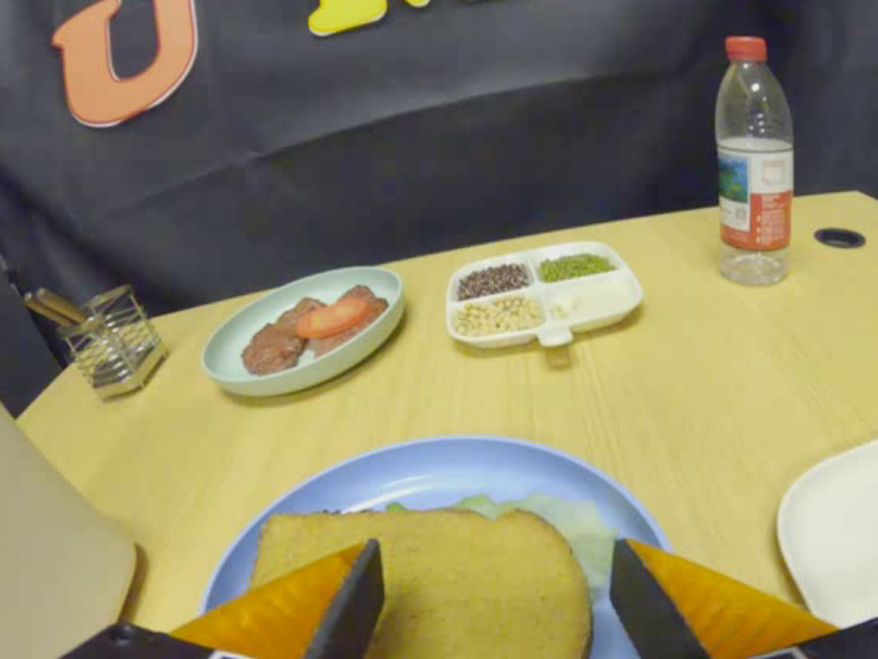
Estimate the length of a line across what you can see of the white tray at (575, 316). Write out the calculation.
Actual size ≈ 16.6 cm
Edges: (446, 314), (637, 281)
Size in the image = √((637 − 446)² + (314 − 281)²) = 194 px
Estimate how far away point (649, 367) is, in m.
0.334
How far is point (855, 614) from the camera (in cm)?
12.7
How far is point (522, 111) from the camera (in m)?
0.639
